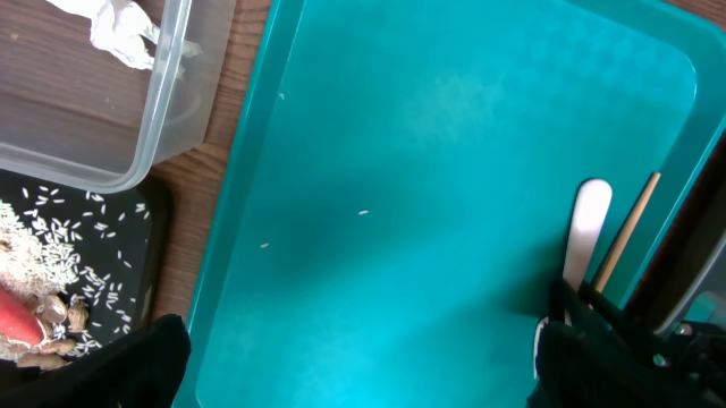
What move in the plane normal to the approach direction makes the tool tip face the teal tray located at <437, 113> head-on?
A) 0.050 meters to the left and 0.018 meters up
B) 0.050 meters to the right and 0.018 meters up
B)

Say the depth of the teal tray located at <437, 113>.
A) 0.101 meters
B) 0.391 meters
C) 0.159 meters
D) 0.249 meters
D)

